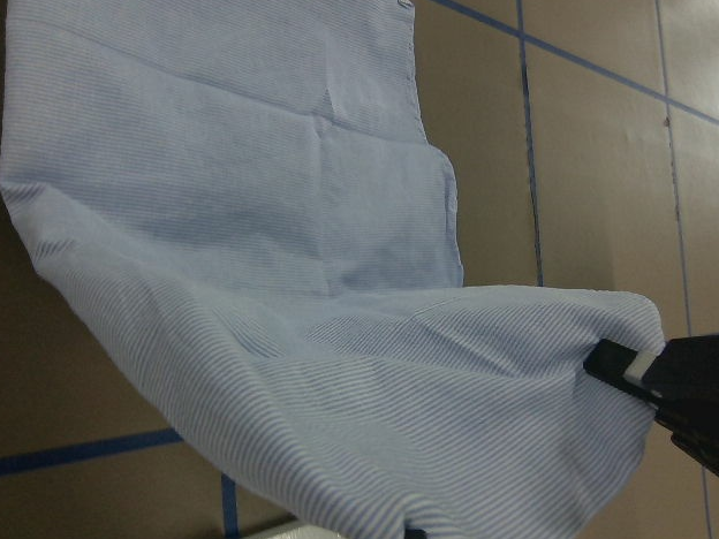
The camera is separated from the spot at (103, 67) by 32.8 cm.
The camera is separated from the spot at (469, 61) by 57.6 cm.
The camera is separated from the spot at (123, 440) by 33.6 cm.
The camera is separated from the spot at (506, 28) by 62.3 cm.
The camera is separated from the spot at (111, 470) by 33.0 cm.
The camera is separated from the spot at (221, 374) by 19.0 cm.
